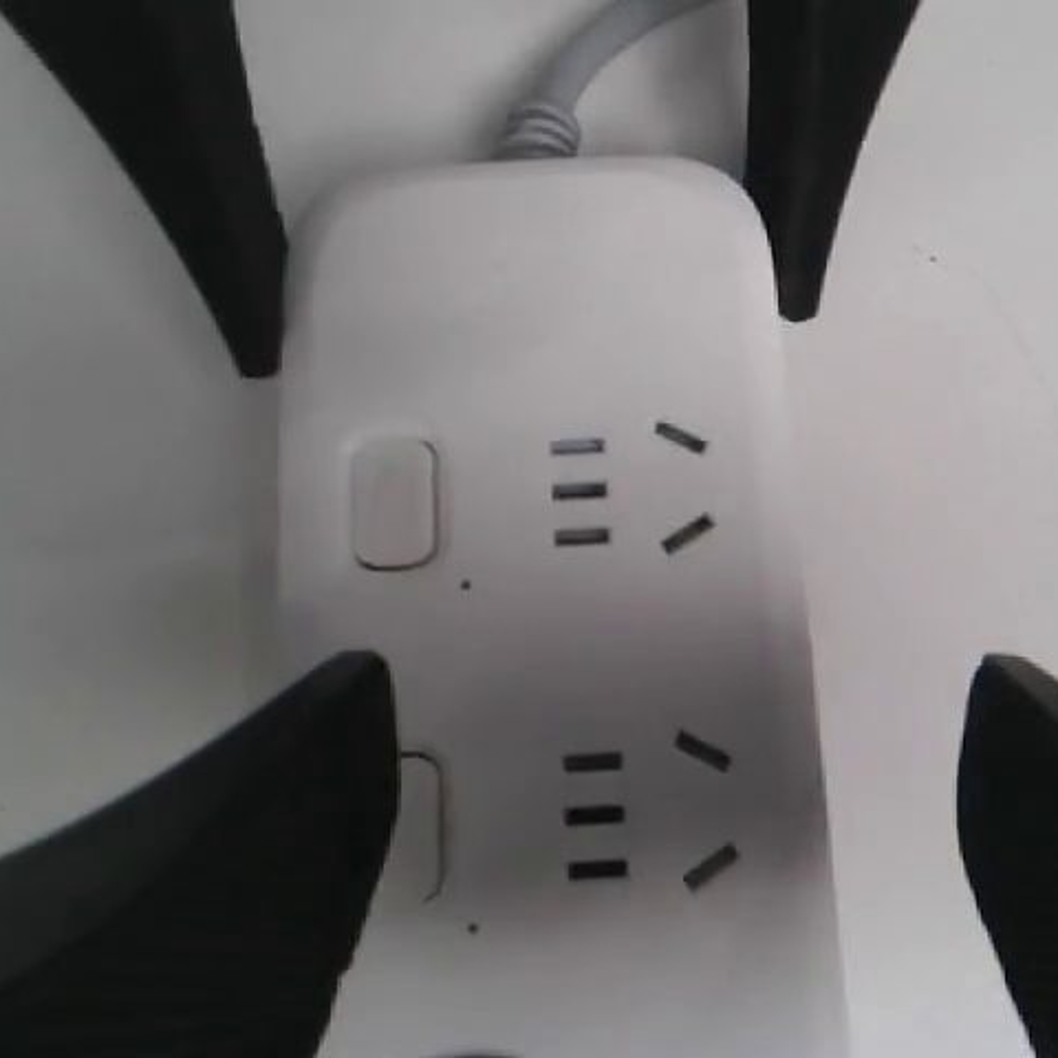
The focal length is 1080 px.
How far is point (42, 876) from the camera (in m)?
0.071
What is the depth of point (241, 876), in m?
0.082
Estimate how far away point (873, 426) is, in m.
0.178
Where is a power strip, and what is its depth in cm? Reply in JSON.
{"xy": [536, 446], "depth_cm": 14.9}
